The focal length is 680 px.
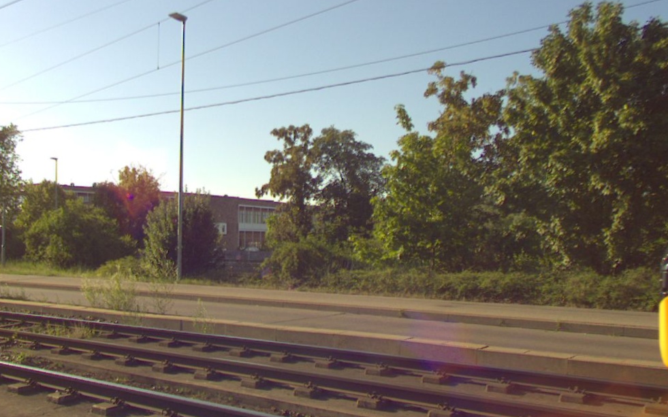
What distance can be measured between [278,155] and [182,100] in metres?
24.6

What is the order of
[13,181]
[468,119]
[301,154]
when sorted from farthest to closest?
[13,181] > [301,154] > [468,119]

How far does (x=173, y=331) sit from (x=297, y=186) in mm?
32481

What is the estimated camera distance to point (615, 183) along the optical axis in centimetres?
1495

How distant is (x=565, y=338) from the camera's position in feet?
40.2

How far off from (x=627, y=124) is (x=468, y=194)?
15.7 feet

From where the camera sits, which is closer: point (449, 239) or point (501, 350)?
point (501, 350)

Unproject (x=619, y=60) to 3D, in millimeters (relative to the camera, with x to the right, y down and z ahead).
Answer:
(6171, -3189, 16752)

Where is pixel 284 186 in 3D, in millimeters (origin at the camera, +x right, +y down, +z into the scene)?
(-3185, -1336, 43238)

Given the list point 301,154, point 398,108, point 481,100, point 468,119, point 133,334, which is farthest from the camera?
point 301,154

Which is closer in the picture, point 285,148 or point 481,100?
point 481,100

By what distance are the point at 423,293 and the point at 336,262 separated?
3.36m

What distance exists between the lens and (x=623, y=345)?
1159cm

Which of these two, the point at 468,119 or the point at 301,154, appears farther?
the point at 301,154

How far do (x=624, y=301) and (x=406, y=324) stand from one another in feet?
14.5

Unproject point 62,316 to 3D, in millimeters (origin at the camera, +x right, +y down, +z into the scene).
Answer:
(-5391, 2109, 12856)

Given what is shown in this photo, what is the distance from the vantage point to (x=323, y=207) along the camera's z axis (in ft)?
147

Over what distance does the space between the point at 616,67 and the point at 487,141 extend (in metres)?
14.3

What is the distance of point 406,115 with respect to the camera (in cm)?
1894

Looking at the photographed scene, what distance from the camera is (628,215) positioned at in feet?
48.6

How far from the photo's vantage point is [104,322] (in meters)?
12.2

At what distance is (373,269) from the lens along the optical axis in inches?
756

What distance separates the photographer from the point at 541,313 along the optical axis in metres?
14.8
